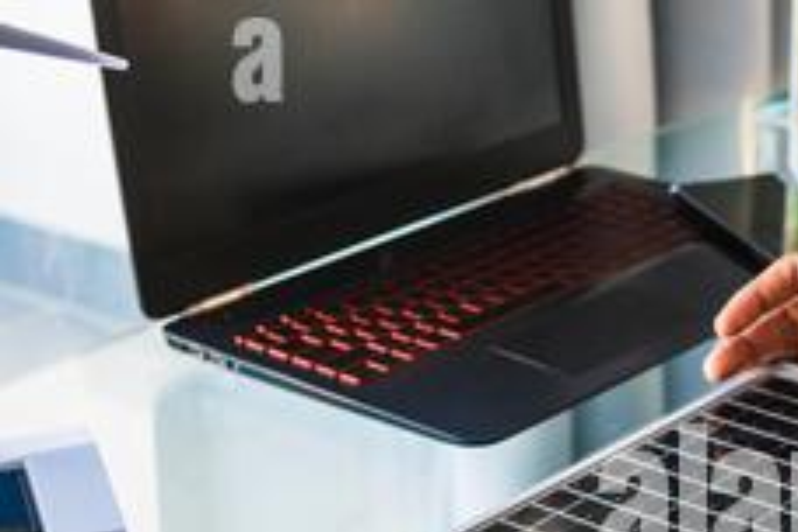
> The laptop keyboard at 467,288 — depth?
72.4 inches
